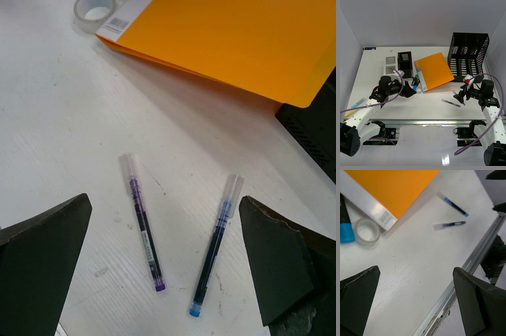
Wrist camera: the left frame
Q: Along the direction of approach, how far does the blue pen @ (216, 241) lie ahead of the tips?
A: 3.4 centimeters
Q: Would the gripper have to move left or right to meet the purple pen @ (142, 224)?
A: Left
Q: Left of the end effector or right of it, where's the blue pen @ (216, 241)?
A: Right
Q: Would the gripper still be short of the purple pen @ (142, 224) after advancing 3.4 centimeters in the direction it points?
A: Yes
